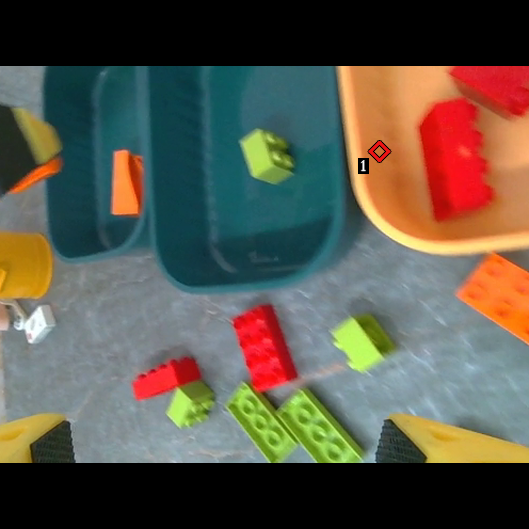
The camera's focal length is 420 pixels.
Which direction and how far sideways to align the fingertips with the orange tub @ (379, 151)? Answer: 9.4 cm to the right
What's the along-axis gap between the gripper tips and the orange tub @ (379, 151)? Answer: Approximately 18.9 cm
